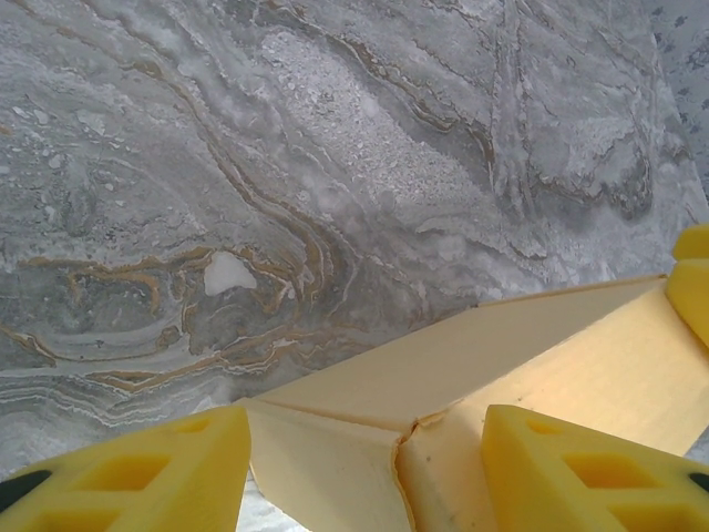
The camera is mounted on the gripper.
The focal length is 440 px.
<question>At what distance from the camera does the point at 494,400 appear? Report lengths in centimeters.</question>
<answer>About 10.4 cm.</answer>
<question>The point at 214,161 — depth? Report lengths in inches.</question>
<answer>Looks like 7.3 in.</answer>
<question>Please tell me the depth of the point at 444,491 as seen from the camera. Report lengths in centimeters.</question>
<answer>Close to 8.7 cm.</answer>
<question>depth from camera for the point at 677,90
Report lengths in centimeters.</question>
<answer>Roughly 57.5 cm.</answer>
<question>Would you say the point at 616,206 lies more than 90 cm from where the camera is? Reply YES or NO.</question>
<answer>NO.</answer>
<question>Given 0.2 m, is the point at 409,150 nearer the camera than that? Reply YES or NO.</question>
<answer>NO.</answer>
